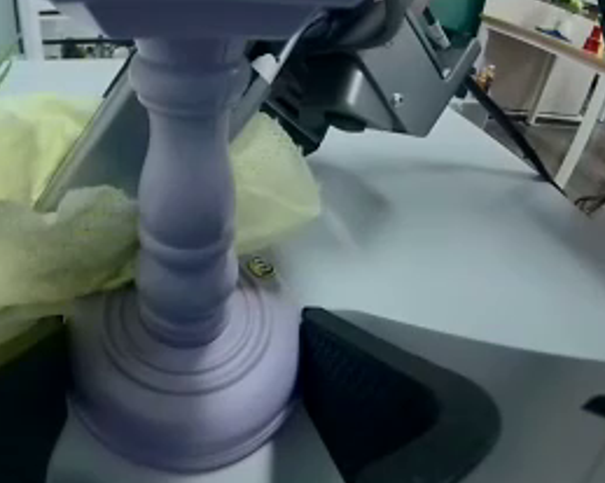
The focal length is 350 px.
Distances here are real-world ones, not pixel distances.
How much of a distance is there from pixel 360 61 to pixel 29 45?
2.080m

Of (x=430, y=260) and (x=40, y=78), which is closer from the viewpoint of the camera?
(x=430, y=260)

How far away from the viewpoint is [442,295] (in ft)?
0.547

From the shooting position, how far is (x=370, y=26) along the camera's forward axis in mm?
103

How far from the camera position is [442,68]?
0.139 meters

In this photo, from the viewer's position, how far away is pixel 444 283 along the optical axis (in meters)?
0.172

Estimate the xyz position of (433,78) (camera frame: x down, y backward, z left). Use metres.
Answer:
(-0.061, -0.132, -0.055)

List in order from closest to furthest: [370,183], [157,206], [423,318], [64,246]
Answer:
[157,206] < [64,246] < [423,318] < [370,183]

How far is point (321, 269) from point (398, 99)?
77 mm

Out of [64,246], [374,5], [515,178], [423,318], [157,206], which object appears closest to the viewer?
[157,206]

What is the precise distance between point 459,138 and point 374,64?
0.219 m

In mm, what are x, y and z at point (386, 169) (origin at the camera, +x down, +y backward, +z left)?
(-46, -238, -57)

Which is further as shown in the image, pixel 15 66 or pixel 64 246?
pixel 15 66

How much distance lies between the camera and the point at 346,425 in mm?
88

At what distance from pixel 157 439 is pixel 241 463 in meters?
0.024

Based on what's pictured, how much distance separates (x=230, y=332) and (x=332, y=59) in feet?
0.326

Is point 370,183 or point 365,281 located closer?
point 365,281

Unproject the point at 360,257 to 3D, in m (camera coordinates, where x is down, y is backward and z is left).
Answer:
(0.008, -0.172, -0.027)

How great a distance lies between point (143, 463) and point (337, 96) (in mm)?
128

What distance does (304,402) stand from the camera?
122mm

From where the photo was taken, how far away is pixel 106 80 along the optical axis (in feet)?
0.845

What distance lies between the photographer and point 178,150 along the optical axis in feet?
0.175

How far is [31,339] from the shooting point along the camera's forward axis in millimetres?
64
